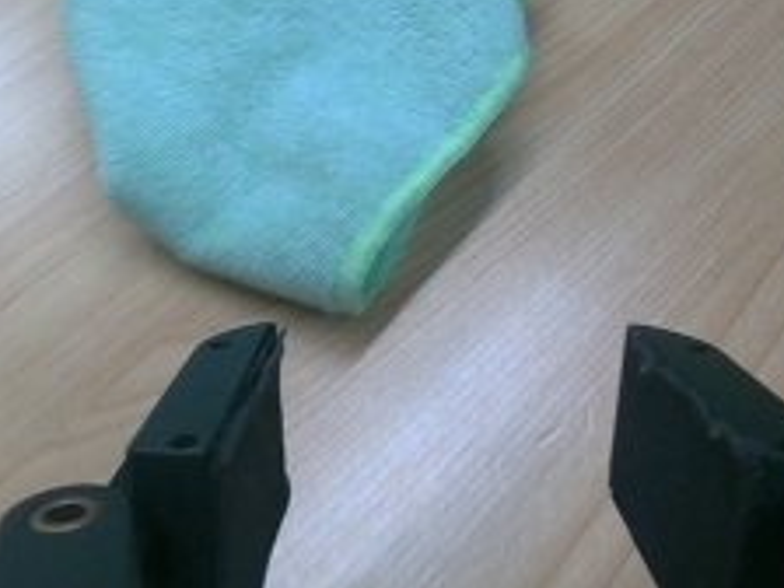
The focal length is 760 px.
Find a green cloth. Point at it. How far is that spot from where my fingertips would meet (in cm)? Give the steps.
Where the fingertips would meet: pixel (470, 409), depth ≈ 11.2 cm
Green cloth: pixel (292, 96), depth ≈ 18.8 cm
Ahead = object depth - fingertip depth = 18.8 - 11.2 = 7.6 cm
Right of the fingertips ≈ -3.7 cm
Down from the fingertips ≈ -7.6 cm
Distance = √(ahead² + right² + down²) = √(7.6² + (-3.7)² + (-7.6)²) = 11.4 cm
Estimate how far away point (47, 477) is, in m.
0.17
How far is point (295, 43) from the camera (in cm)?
19.2
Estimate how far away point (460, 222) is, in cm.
20.0
